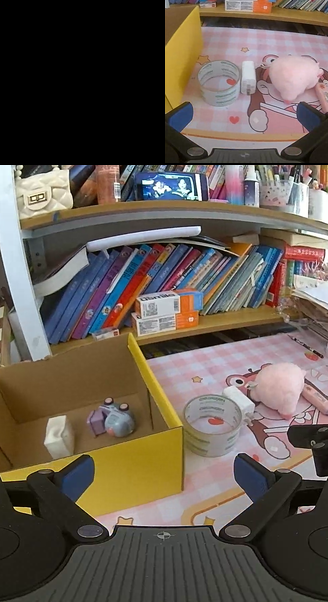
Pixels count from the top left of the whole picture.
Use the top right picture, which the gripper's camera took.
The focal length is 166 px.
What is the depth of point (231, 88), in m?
0.284
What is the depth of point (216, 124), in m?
0.277
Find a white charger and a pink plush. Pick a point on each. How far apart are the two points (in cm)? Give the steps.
White charger: pixel (248, 77), depth ≈ 30.5 cm
Pink plush: pixel (293, 77), depth ≈ 28.0 cm
Difference across the image ≈ 7.9 cm
Depth difference = 30.5 - 28.0 = 2.5 cm
Total distance = sqrt(difference across the image^2 + depth difference^2) = sqrt(7.9^2 + 2.5^2) = 8.3 cm
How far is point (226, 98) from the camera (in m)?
0.294
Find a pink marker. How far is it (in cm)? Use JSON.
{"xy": [324, 96], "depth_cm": 30.2}
